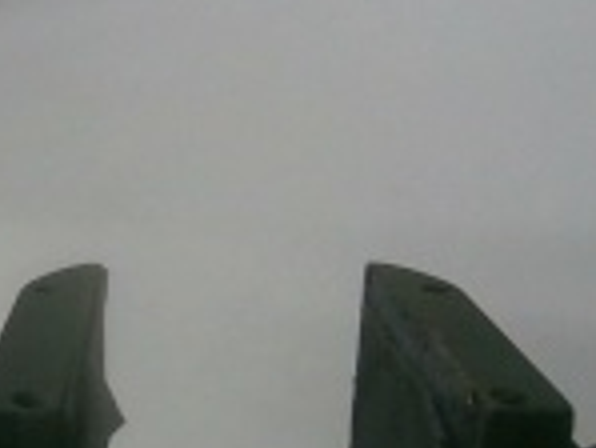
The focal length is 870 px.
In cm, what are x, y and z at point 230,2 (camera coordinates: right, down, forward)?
(-2.5, -7.7, 30.8)

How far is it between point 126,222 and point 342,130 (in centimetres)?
6.6

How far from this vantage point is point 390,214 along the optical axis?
8.71 inches

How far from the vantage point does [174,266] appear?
0.232m

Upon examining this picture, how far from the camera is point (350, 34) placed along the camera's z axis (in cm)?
27.3

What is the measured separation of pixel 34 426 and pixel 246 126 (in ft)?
0.642

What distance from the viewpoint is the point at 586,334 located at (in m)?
0.184

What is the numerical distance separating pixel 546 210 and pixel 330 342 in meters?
0.057

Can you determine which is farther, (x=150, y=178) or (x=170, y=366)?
(x=150, y=178)

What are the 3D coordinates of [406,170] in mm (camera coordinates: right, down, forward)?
(26, -13, 230)

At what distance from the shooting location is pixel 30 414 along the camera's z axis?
7.1cm

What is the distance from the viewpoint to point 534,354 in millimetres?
185

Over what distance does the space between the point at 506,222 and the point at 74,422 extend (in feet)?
0.497

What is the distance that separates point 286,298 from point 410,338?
0.125 m

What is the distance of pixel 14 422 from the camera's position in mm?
71

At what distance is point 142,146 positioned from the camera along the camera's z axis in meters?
0.271

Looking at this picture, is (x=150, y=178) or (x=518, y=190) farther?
(x=150, y=178)

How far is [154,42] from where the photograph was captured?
309 millimetres

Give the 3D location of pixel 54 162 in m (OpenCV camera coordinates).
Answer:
(-0.081, -0.021, 0.280)

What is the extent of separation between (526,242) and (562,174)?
0.067ft
